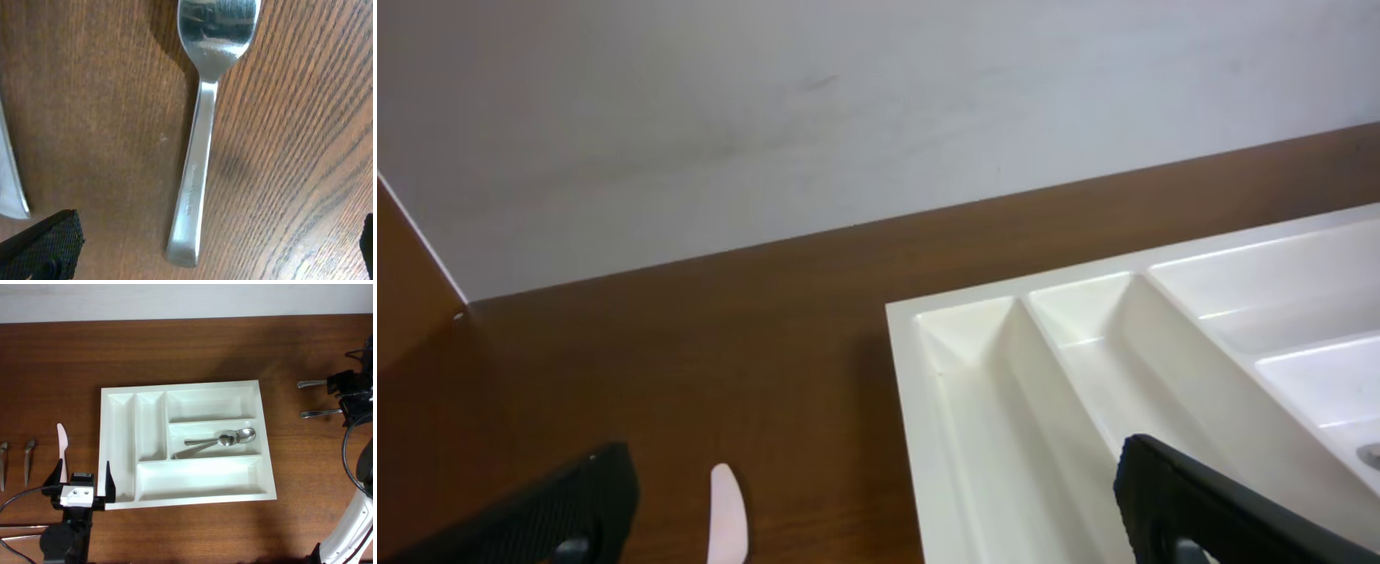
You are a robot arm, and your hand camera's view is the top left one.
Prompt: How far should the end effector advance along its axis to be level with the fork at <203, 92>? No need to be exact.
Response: 2 in along the approach axis.

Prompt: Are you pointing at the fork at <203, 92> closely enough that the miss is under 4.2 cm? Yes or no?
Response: Yes

